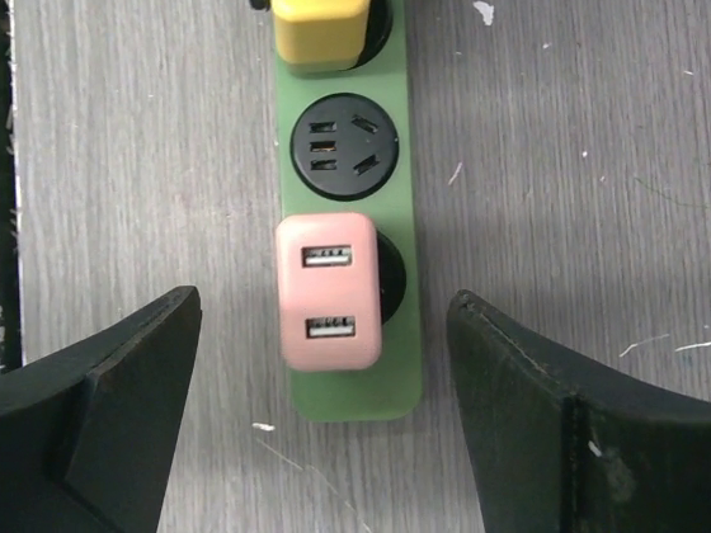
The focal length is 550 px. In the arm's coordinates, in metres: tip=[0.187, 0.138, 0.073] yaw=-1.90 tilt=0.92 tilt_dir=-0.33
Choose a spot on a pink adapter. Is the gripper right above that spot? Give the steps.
Pink adapter: at (326, 241)
Going straight down, the gripper lands at: (318, 301)
Error right in the image ≈ 0.002 m
Error up in the image ≈ 0.016 m
Image right, in the arm's axes = (cos(yaw), sin(yaw)) = (cos(-1.90), sin(-1.90)) = (-0.323, -0.946)
Image up, in the arm's axes = (-sin(yaw), cos(yaw)) = (0.946, -0.323)
Move = error right × image right + error up × image up = 0.002 × (-0.323, -0.946) + 0.016 × (0.946, -0.323) = (0.014, -0.007) m
New position = tip + move = (0.187, 0.138) + (0.014, -0.007) = (0.201, 0.131) m
Length of the move = √(0.014² + (-0.007)²) = 0.016 m
Lined up (within 0.02 m)? 0.016 < 0.02, so yes
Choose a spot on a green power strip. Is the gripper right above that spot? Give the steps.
Green power strip: at (375, 394)
Going straight down, the gripper lands at: (318, 301)
Error right in the image ≈ 0.018 m
Error up in the image ≈ -0.034 m
Image right, in the arm's axes = (cos(yaw), sin(yaw)) = (cos(-1.90), sin(-1.90)) = (-0.323, -0.946)
Image up, in the arm's axes = (-sin(yaw), cos(yaw)) = (0.946, -0.323)
Move = error right × image right + error up × image up = 0.018 × (-0.323, -0.946) + (-0.034) × (0.946, -0.323) = (-0.038, -0.006) m
New position = tip + move = (0.187, 0.138) + (-0.038, -0.006) = (0.149, 0.132) m
Length of the move = √((-0.038)² + (-0.006)²) = 0.038 m
Lined up (within 0.02 m)? 0.038 ≥ 0.02, so no
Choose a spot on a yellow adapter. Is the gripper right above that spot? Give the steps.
Yellow adapter: at (319, 0)
Going straight down, the gripper lands at: (318, 301)
Error right in the image ≈ 0.000 m
Error up in the image ≈ 0.077 m
Image right, in the arm's axes = (cos(yaw), sin(yaw)) = (cos(-1.90), sin(-1.90)) = (-0.323, -0.946)
Image up, in the arm's axes = (-sin(yaw), cos(yaw)) = (0.946, -0.323)
Move = error right × image right + error up × image up = 0.000 × (-0.323, -0.946) + 0.077 × (0.946, -0.323) = (0.073, -0.025) m
New position = tip + move = (0.187, 0.138) + (0.073, -0.025) = (0.260, 0.113) m
Length of the move = √(0.073² + (-0.025)²) = 0.077 m
Lined up (within 0.02 m)? 0.077 ≥ 0.02, so no
